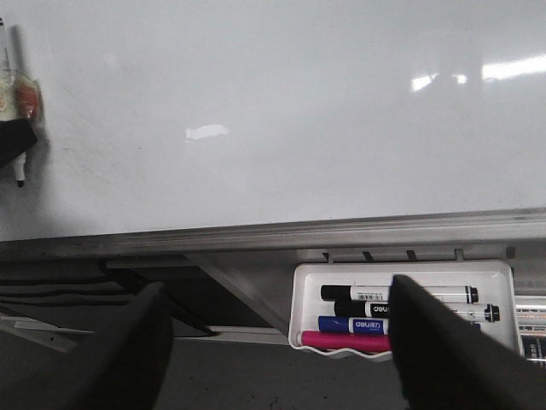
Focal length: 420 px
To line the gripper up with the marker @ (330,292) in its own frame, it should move 5.8 cm right and 17.0 cm down.
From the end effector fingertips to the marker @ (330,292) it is 32.0 cm.
